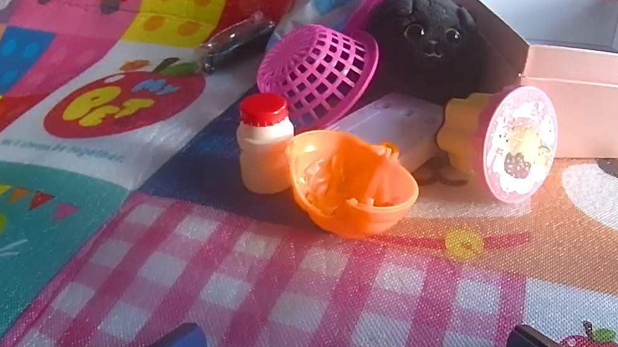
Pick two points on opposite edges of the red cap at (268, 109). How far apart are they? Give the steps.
Actual size: about 2.1 cm
Endpoints: (240, 109), (287, 109)
Apparent size = 287 - 240 = 47 px
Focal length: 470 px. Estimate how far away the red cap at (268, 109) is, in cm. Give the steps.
Distance = focal length * actual size / apparent size = 470 * 2.1 / 47 = 21.0 cm
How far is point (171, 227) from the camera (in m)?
0.20
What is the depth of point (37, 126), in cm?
28.7
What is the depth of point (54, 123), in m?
0.29
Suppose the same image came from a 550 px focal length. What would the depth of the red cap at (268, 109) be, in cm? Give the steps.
Distance = focal length * actual size / apparent size = 550 * 2.1 / 47 = 24.6 cm
